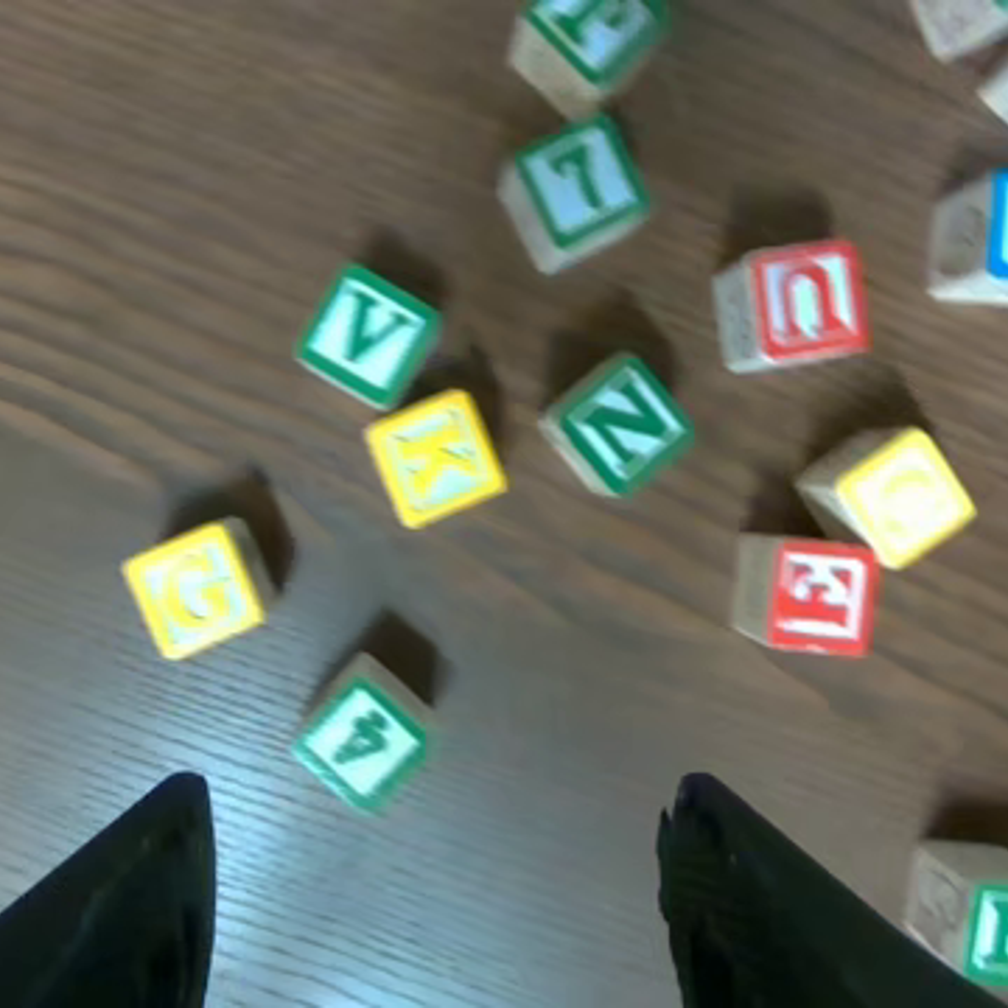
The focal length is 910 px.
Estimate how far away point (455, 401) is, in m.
0.249
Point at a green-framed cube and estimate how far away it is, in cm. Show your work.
Position in the image: (365, 345)
Opposite edges: (319, 307), (417, 366)
Span in pixels = sqrt((417 - 319)^2 + (366 - 307)^2) = 114 px
Physical span ≈ 3.1 cm
Depth = focal length * physical span / span in pixels = 910 * 3.1 / 114 = 24.7 cm
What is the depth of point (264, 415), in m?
0.279
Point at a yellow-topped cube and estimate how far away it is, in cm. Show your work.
Position in the image: (429, 443)
Opposite edges: (414, 407), (458, 510)
Span in pixels = sqrt((458 - 414)^2 + (510 - 407)^2) = 112 px
Physical span ≈ 3.1 cm
Depth = focal length * physical span / span in pixels = 910 * 3.1 / 112 = 25.2 cm
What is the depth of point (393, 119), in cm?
27.6
